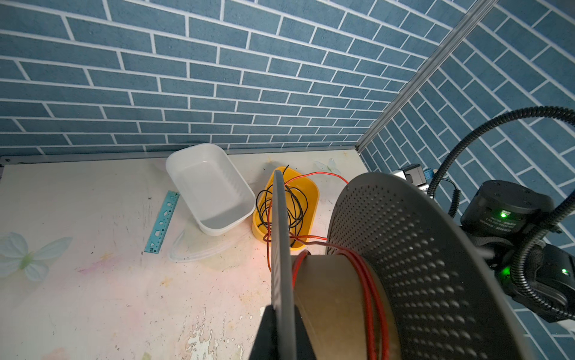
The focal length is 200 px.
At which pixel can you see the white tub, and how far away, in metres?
(211, 187), 0.598 metres

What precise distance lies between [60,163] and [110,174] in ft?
0.346

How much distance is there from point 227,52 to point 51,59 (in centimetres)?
31.6

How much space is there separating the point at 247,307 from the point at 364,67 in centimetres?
71.9

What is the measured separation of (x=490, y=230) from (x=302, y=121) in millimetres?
589

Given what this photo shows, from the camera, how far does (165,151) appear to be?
0.619 m

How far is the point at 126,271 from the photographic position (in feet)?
1.433

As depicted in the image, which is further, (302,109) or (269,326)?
(302,109)

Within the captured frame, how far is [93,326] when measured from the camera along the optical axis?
0.379m

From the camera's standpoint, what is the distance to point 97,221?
0.462m

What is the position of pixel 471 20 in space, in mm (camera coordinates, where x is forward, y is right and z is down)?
(585, 553, -476)

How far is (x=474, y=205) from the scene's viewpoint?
0.887 ft

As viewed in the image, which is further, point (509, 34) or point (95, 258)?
point (509, 34)

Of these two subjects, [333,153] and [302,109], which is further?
[333,153]

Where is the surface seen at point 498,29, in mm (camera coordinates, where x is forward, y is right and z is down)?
(560, 602, -430)

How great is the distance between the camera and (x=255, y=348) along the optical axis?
0.066 m

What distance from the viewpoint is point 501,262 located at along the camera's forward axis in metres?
0.275

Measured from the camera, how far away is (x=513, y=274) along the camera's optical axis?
0.256m
